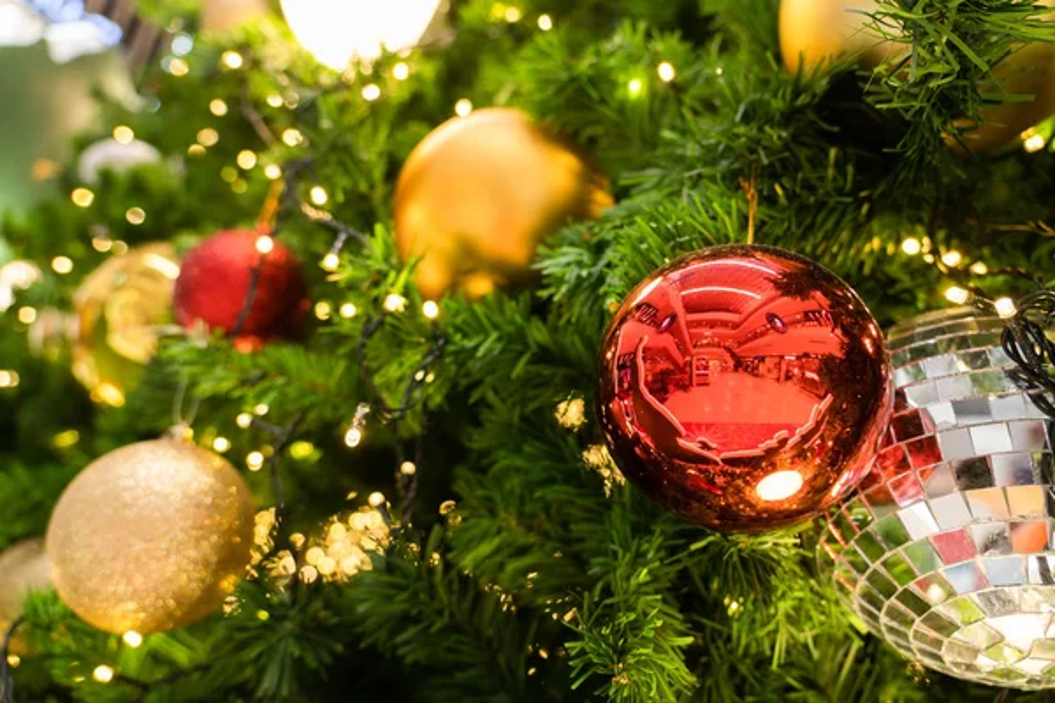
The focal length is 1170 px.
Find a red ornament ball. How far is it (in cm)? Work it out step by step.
Pixel: (742, 387)
Opposite edges: (602, 362), (887, 415)
Size in pixels = √((887 − 602)² + (415 − 362)²) = 290 px
Physical size ≈ 8.0 cm
Depth = focal length × physical size ÷ size in pixels = 1170 × 8.0 ÷ 290 = 32.3 cm
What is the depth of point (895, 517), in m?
0.339
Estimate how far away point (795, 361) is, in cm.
31.9
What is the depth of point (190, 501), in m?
0.431
